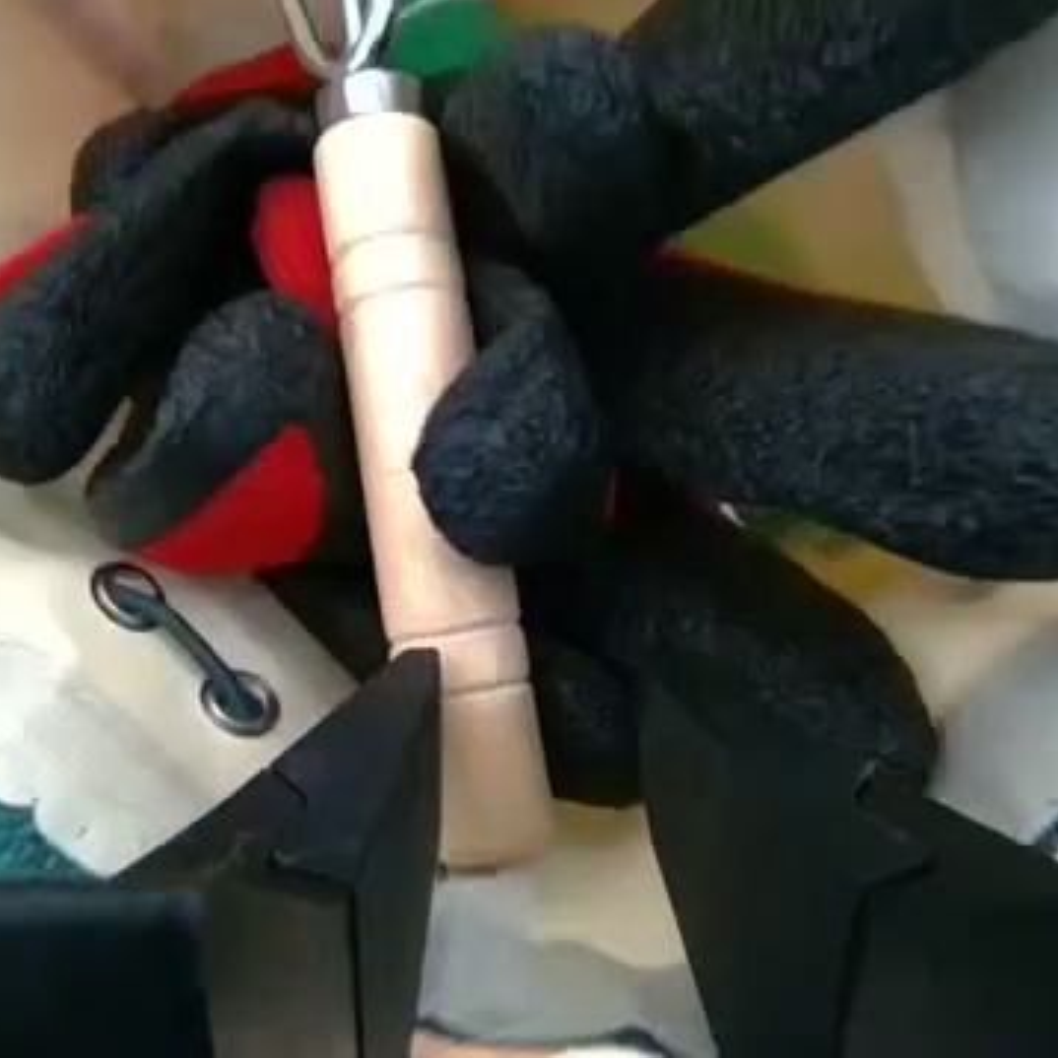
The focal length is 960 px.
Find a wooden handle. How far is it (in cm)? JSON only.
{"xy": [453, 613], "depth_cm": 10.7}
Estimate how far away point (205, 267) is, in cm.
12.1
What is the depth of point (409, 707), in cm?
8.8
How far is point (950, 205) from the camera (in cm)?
10.2
